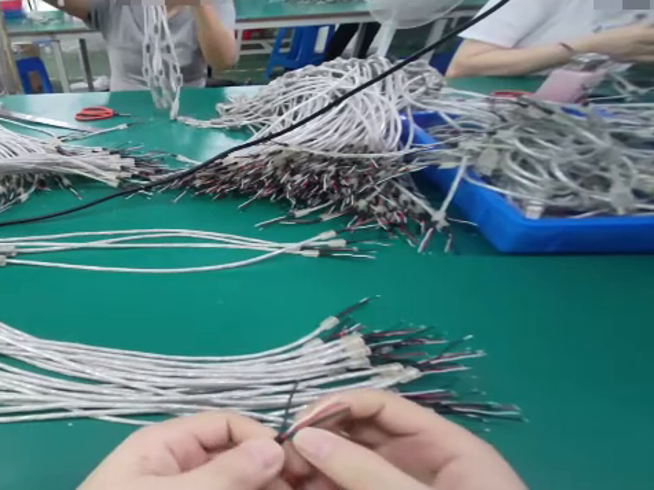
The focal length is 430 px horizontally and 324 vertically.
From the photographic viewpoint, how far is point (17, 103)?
5.635 feet

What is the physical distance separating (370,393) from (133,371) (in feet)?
0.56

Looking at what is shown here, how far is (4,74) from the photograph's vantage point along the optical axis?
1.51 meters

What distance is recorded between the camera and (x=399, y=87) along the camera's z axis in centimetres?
79.3

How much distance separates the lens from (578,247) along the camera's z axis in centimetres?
59.5

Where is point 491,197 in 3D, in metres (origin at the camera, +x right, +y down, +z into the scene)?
(0.154, -0.067, 0.587)

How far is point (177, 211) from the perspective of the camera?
0.52 meters

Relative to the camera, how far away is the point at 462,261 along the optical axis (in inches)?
22.42

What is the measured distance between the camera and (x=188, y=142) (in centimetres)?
77.7

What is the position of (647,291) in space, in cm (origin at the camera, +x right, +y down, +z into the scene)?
(30.4, 6.7, 65.5)

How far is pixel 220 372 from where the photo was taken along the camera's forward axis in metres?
0.32

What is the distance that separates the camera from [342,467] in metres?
0.20

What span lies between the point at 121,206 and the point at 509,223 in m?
0.41

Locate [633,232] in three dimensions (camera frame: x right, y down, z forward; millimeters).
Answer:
(269, -15, 602)

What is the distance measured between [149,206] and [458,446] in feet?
1.43
